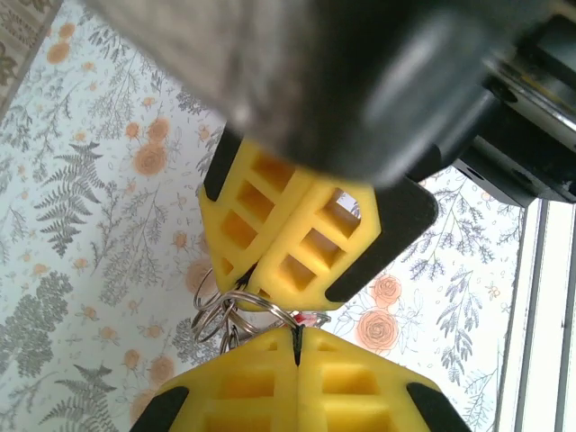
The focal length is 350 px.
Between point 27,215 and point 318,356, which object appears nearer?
point 318,356

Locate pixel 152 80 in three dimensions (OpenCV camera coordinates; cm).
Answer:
(-19.3, -18.9, 48.5)

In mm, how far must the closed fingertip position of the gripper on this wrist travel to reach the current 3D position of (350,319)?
272

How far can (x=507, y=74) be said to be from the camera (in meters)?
0.064

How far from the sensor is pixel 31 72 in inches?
21.09

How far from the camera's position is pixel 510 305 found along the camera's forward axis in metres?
0.327

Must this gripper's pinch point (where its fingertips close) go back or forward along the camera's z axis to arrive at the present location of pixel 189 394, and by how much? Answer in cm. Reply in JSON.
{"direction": "back", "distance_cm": 3.2}

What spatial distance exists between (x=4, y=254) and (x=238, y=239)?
0.504 meters

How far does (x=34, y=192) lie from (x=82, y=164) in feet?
0.251

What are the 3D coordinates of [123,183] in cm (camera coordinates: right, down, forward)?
(-21.4, -4.3, 44.7)

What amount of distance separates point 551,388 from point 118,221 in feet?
1.584

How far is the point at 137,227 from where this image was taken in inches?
16.76

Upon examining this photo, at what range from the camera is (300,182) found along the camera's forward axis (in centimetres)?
8.2

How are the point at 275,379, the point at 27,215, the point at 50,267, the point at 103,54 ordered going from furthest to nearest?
1. the point at 103,54
2. the point at 27,215
3. the point at 50,267
4. the point at 275,379

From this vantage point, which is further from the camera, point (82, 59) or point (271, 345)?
point (82, 59)

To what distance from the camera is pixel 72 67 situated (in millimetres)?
522

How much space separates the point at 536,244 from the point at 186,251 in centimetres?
36.6

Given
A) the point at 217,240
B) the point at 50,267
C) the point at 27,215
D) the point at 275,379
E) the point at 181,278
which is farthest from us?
the point at 27,215

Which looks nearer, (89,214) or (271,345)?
(271,345)

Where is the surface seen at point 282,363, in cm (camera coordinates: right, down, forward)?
(-0.2, 3.0, 7.1)

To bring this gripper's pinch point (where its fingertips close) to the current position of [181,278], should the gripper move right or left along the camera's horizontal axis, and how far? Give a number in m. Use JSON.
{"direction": "left", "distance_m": 0.126}

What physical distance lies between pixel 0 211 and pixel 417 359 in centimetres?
55.4

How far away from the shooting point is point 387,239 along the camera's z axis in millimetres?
79

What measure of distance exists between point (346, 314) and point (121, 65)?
0.464 meters

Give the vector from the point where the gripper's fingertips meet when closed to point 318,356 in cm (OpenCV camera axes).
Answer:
(0.4, -0.5, -2.0)

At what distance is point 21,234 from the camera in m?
0.456

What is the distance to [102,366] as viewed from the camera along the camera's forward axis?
0.386m
